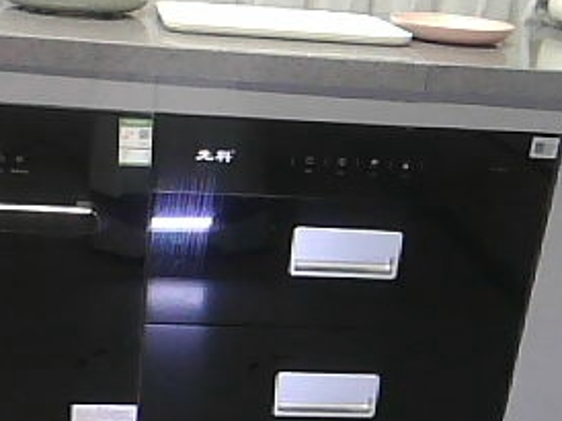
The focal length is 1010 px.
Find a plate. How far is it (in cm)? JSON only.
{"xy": [450, 29], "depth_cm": 155.8}
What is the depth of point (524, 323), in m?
1.581
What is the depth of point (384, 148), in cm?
144.0
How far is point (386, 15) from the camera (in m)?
2.003
